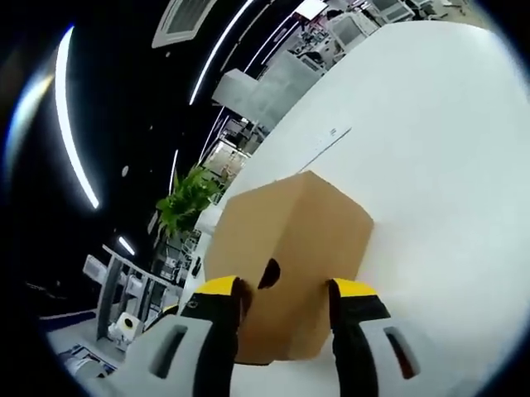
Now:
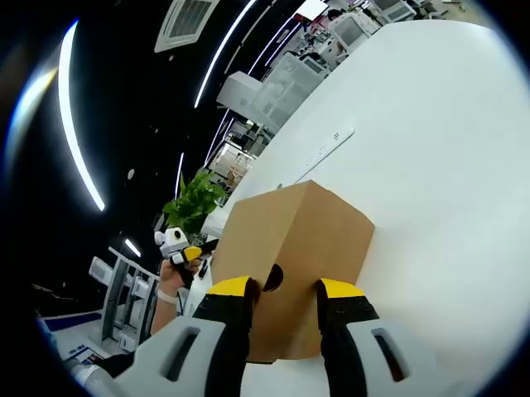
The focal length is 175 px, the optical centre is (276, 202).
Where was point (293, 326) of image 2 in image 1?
[288, 329]
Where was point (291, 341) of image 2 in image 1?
[281, 345]
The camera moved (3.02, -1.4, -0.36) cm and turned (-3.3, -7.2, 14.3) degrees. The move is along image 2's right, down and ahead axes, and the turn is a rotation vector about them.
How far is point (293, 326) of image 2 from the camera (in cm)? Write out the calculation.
Same point in image 1: (288, 329)
Lens distortion: too large to triangulate
Depth by eye ~ 10.6 cm
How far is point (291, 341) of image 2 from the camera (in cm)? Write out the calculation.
Same point in image 1: (281, 345)
Lens distortion: too large to triangulate
Depth by eye ~ 10.5 cm
